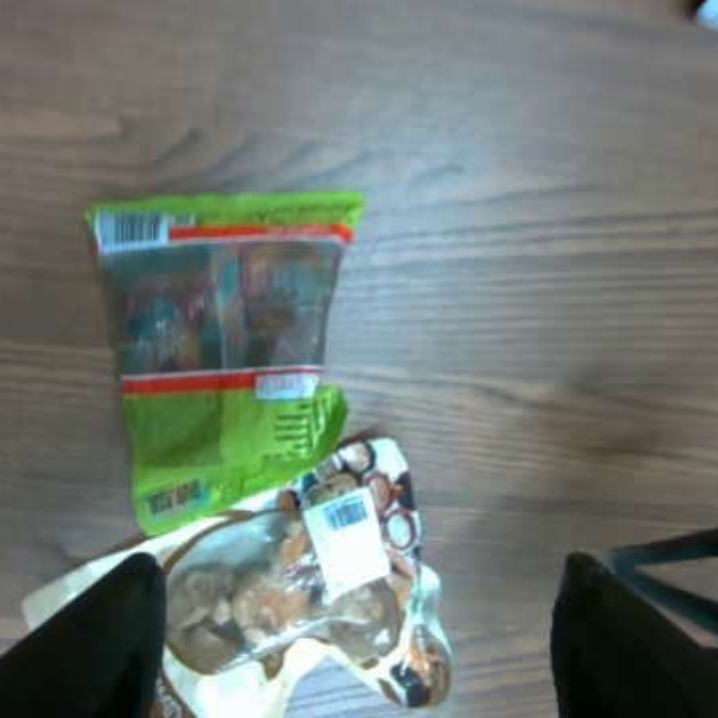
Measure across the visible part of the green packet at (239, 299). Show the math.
Real size ≈ 15.4 cm
Opposite edges: (222, 196), (271, 487)
Size in pixels = √((271 − 222)² + (487 − 196)²) = 295 px
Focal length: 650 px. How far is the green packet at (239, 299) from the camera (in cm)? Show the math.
Distance from the camera = focal length × real size ÷ size in pixels = 650 × 15.4 ÷ 295 = 33.9 cm
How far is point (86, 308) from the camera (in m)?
0.352
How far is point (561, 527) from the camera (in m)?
0.413
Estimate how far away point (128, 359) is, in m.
0.336
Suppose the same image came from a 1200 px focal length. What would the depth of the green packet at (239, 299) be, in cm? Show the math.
Distance from the camera = focal length × real size ÷ size in pixels = 1200 × 15.4 ÷ 295 = 62.6 cm
